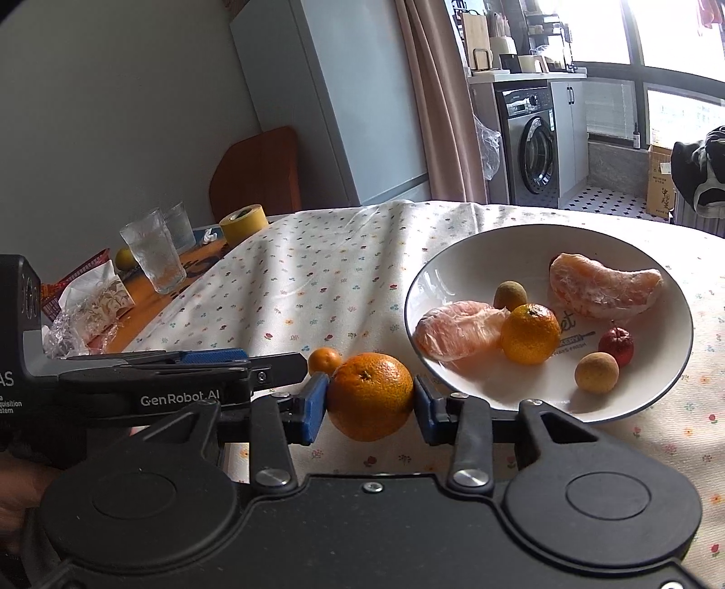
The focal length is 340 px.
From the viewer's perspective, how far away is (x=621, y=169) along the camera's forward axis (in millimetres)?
1852

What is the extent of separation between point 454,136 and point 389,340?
1067 millimetres

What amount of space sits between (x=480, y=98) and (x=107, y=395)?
1.601 metres

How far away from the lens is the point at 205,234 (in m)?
0.607

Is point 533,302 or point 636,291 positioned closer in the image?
point 636,291

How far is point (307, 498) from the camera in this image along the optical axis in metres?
0.052

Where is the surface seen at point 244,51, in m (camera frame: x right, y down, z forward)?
(-0.496, -0.953, 0.973)

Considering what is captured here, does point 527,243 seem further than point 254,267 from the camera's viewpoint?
No

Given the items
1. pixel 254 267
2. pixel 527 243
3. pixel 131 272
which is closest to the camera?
pixel 527 243

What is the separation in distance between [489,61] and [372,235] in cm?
149.4

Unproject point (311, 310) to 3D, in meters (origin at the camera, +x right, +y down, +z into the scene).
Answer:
(-0.059, 0.011, 0.321)

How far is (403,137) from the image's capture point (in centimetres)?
103.3

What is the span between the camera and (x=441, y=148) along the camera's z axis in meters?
1.097

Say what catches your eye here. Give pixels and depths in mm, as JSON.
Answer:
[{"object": "tablecloth", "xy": [317, 281], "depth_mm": 365}, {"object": "orange", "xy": [370, 395], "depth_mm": 115}]

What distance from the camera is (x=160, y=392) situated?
0.108 m

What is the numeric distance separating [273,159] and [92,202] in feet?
2.310

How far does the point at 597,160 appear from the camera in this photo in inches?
78.21

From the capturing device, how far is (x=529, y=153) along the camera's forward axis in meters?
1.491
